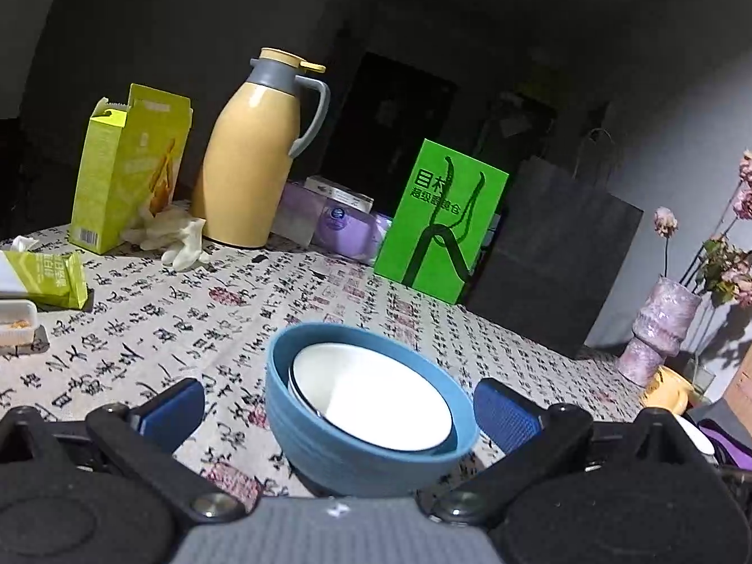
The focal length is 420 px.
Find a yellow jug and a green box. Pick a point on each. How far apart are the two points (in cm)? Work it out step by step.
Yellow jug: pixel (253, 161), depth: about 61.3 cm
Green box: pixel (441, 222), depth: about 77.7 cm
Offset in the image plane: about 32.9 cm
Depth offset = 77.7 - 61.3 = 16.4 cm
Total distance = sqrt(offset in the image plane^2 + depth offset^2) = sqrt(32.9^2 + 16.4^2) = 36.8 cm
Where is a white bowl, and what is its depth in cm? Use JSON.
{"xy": [370, 394], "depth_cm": 32.4}
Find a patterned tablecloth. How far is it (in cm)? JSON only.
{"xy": [161, 331], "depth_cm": 36.0}
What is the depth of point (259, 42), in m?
2.627
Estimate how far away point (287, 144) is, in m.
0.627
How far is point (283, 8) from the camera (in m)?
2.534
